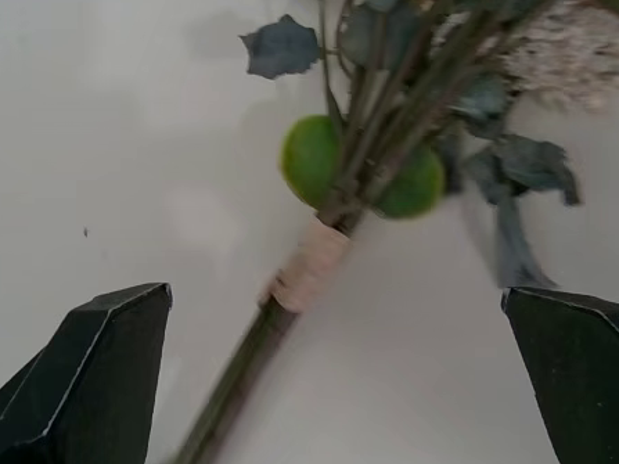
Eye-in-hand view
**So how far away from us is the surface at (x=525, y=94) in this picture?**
around 0.201 m

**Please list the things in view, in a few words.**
Dried bouquet, two green round objects, two dark gripper fingers, pale surface.

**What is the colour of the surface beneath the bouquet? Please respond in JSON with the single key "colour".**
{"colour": "white"}

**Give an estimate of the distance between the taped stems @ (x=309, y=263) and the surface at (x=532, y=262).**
around 0.078 m

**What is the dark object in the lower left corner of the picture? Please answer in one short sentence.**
It is one of the gripper's fingers.

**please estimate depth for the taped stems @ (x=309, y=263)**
around 0.166 m

